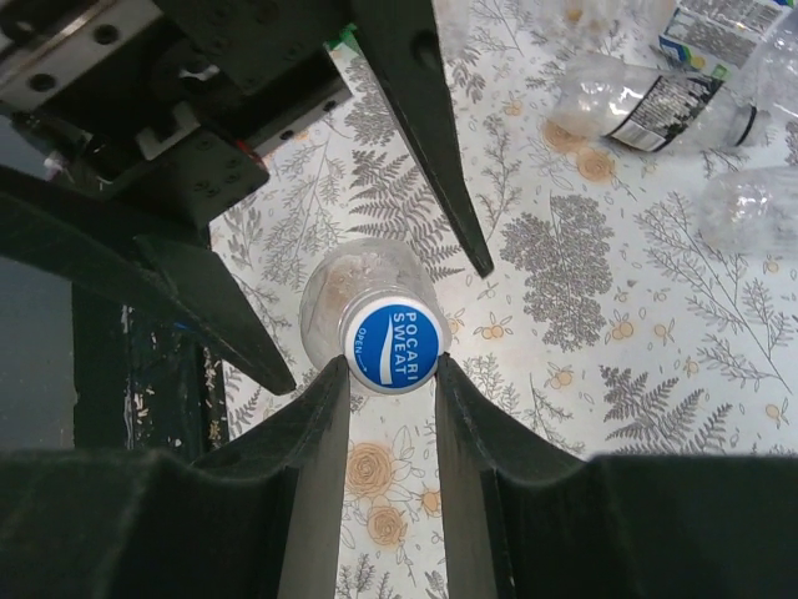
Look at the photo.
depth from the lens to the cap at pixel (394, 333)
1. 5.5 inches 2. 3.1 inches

1.

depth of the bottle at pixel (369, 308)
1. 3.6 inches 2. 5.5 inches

2.

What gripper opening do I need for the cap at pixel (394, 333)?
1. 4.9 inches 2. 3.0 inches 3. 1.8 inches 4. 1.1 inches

4.

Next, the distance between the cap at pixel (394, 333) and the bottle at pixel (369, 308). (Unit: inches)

0.4 inches.

